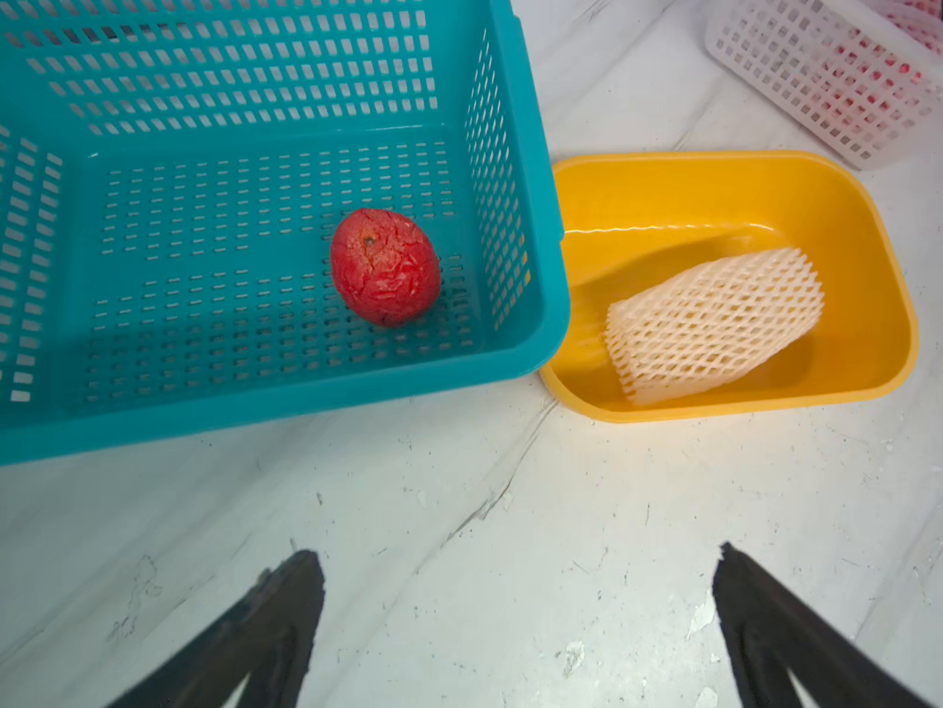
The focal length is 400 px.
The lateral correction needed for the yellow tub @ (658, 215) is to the right.
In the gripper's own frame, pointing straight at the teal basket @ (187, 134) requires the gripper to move up.
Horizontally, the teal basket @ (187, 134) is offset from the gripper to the left.
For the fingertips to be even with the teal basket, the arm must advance 27cm.
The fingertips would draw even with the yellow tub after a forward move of 26cm.
